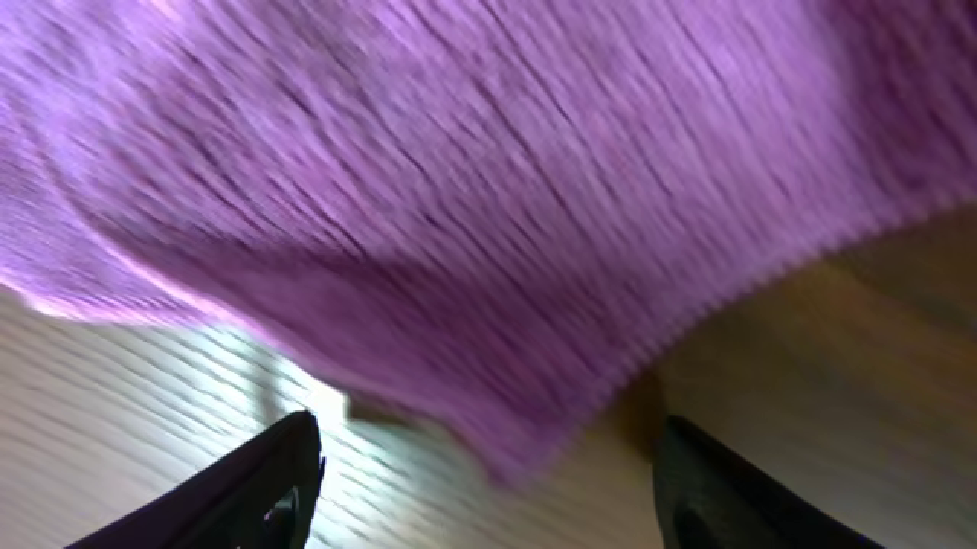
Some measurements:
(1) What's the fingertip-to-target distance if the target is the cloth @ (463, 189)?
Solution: 5.0 centimeters
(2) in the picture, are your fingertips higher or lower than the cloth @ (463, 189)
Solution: lower
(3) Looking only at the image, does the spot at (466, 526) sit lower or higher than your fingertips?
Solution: lower
